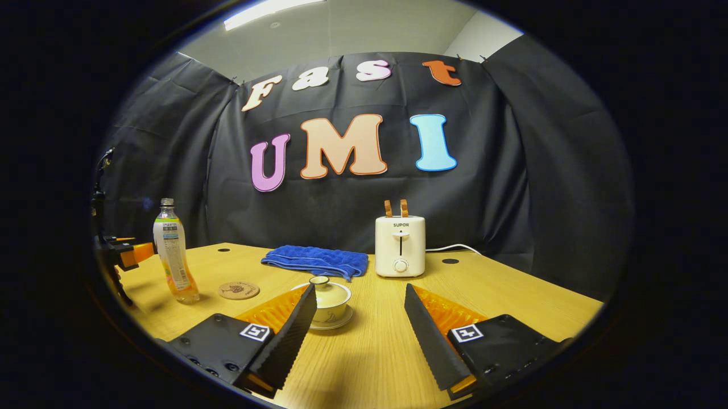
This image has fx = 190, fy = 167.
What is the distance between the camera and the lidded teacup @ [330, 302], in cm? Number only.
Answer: 21.3
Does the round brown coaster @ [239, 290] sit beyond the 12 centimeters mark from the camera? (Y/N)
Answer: Y.
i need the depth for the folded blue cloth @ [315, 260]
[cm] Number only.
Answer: 52.4
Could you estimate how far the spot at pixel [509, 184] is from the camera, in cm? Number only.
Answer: 60.2
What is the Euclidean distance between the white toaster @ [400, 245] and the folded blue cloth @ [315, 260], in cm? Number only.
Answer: 26.1
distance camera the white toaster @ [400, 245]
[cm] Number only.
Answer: 44.7
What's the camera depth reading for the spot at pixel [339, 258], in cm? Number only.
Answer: 56.9
